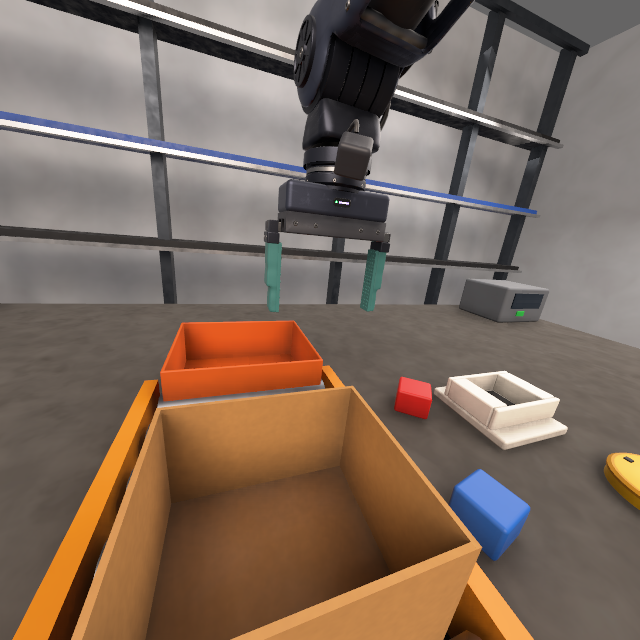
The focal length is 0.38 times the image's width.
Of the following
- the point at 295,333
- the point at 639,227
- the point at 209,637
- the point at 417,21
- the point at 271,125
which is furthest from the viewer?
the point at 639,227

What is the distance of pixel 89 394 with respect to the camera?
0.397 meters

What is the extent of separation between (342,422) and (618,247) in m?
3.405

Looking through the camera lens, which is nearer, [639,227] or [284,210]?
[284,210]

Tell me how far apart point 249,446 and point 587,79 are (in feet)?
13.722

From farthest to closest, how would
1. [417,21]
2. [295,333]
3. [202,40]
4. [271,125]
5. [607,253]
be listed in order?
[607,253]
[271,125]
[202,40]
[295,333]
[417,21]

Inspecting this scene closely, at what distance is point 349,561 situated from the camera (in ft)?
0.590

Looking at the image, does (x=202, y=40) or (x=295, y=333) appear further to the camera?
(x=202, y=40)

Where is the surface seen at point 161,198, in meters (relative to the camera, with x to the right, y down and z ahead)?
(-0.906, -0.695, 1.500)

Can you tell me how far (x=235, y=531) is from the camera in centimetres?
19.1

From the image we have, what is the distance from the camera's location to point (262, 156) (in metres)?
2.025

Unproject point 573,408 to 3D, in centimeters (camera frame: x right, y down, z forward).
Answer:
(47.1, 16.4, 48.7)

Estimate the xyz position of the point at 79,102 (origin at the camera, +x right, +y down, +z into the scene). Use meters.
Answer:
(-1.483, -1.341, 1.617)

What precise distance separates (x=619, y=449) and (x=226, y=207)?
2308 mm

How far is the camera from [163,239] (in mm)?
1565

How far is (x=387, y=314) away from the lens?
987 mm

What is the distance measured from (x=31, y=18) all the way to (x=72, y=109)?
0.414 meters

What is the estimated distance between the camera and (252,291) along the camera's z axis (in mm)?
2334

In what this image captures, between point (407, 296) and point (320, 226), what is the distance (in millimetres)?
2820

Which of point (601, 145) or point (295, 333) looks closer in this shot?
point (295, 333)

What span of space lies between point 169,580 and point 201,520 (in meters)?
0.036

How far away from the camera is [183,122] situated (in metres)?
1.808

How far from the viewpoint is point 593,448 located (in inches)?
15.29
